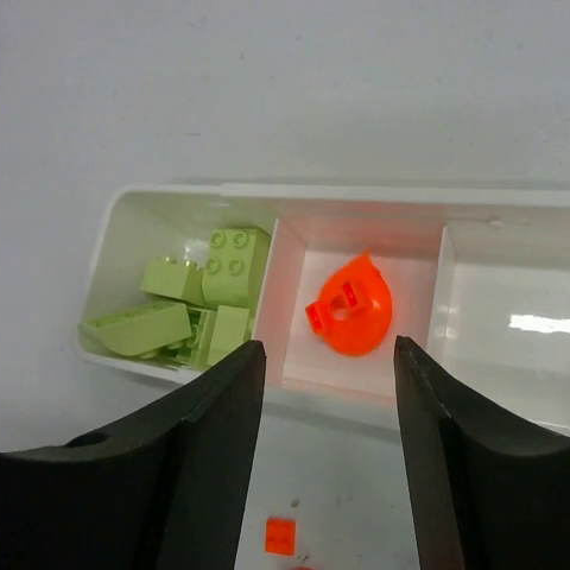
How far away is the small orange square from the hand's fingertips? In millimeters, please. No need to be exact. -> 148 millimeters
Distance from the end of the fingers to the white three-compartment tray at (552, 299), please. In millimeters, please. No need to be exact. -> 129 millimeters
